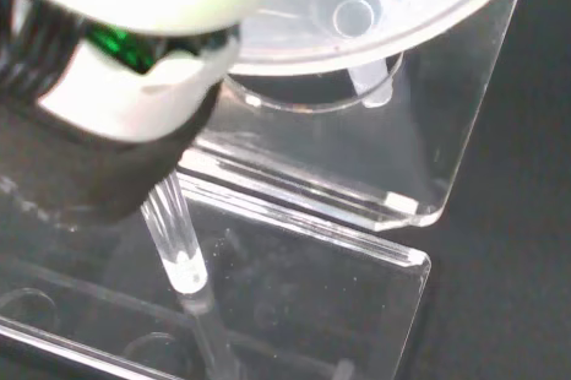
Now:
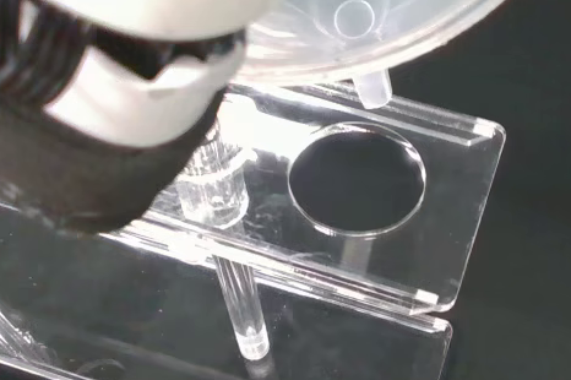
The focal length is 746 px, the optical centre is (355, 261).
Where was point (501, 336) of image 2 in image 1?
[489, 272]
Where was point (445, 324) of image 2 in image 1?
[422, 256]
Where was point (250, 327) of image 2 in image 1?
[181, 253]
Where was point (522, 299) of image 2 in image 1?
[515, 229]
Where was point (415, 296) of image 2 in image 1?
[385, 201]
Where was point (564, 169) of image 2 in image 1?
[570, 77]
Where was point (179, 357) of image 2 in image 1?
[97, 287]
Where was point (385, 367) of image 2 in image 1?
[348, 305]
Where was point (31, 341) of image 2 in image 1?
out of view
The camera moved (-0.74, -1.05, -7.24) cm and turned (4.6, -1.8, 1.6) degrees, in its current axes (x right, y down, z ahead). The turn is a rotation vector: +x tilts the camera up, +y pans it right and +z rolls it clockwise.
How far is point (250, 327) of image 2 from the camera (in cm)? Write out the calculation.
Same point in image 1: (181, 253)
Lens distortion: small
Corrected for the turn = (181, 253) rotated by (-4.6, 1.8, -1.6) degrees = (206, 317)
Parallax in x = 206 − 250 = -44 px
Pixels from centre = 206 − 355 = -149 px
Depth = (focal length × move right − pixels from centre × move ahead) ÷ parallax = (746 × (-0.74) − (-149) × (-7.24)) ÷ (-44) = (-552.04 − 1078.76) ÷ (-44) = -1630.8 ÷ (-44) = 37.1 cm
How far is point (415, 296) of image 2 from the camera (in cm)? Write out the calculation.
Same point in image 1: (385, 201)
Lens distortion: small
Corrected for the turn = (385, 201) rotated by (-4.6, 1.8, -1.6) degrees = (408, 260)
Parallax in y = 260 − 296 = -36 px
Pixels from centre = 260 − 261 = -1 px
Depth = (focal length × move down − pixels from centre × move ahead) ÷ parallax = (746 × (-1.05) − (-1) × (-7.24)) ÷ (-36) = (-783.3 − 7.24) ÷ (-36) = -790.54 ÷ (-36) = 22.0 cm
